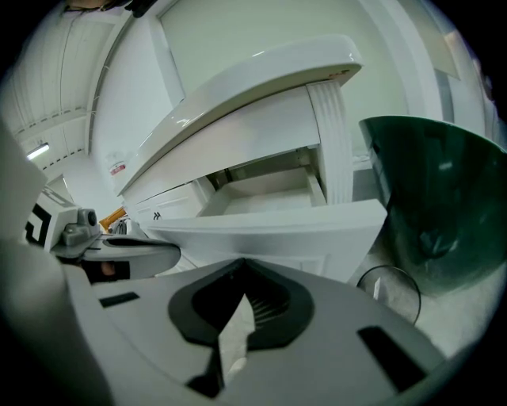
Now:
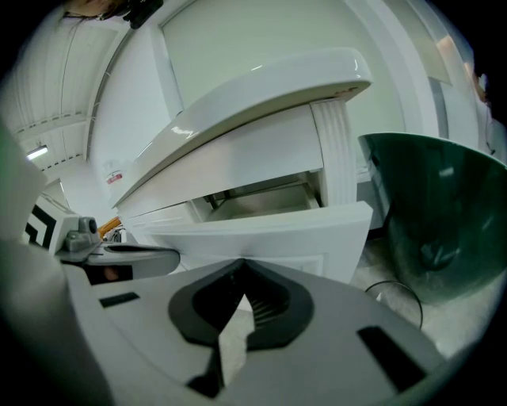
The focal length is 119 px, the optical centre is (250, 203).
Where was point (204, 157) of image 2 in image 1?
[208, 137]
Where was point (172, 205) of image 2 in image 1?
[177, 186]
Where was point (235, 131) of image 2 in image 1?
[237, 112]
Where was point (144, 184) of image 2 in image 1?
[150, 168]
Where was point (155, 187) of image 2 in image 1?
[161, 170]
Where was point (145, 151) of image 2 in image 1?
[151, 134]
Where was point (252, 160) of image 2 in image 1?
[252, 138]
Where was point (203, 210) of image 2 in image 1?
[208, 189]
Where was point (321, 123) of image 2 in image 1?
[317, 103]
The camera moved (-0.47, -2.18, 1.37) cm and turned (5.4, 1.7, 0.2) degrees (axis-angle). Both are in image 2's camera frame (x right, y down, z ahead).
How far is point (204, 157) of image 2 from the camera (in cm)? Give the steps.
Same point in image 1: (208, 137)
Lens distortion: too large to triangulate
Estimated depth: about 18.9 cm
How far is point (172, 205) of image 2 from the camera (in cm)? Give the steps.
Same point in image 1: (177, 186)
Lens distortion: too large to triangulate
Estimated depth: about 28.1 cm
